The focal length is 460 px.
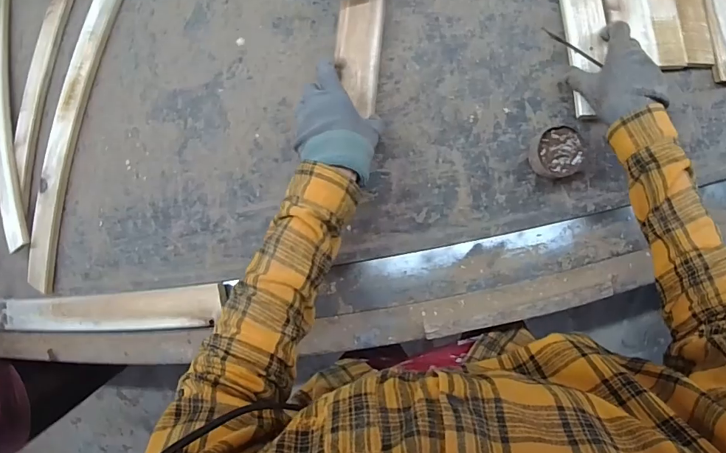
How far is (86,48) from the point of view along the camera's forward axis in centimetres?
54.1

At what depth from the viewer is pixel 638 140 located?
1.140 feet

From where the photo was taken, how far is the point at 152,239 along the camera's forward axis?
21.70 inches

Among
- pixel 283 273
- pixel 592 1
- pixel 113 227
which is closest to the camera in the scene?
pixel 283 273

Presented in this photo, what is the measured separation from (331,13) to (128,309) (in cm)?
45.6

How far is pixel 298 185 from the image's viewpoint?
40.9cm

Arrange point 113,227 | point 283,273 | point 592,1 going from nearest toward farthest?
point 283,273, point 592,1, point 113,227

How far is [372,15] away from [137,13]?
355mm

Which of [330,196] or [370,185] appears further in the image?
[370,185]

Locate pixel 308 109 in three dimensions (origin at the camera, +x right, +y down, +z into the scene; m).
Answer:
(-0.055, -0.116, 0.441)

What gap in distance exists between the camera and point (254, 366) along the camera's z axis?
367 millimetres

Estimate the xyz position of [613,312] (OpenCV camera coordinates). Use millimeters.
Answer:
(765, 293, 1241)

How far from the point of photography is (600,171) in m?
0.465

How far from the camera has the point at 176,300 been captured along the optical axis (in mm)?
519

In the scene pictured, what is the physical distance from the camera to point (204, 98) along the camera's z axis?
535 mm

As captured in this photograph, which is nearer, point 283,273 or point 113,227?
point 283,273

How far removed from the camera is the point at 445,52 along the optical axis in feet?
1.607

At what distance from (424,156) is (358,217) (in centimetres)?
10.1

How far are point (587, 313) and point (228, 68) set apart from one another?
1160 millimetres

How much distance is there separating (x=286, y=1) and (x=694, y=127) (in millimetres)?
541

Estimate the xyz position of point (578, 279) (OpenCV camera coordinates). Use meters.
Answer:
(0.240, 0.066, 0.472)

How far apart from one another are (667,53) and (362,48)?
371 mm
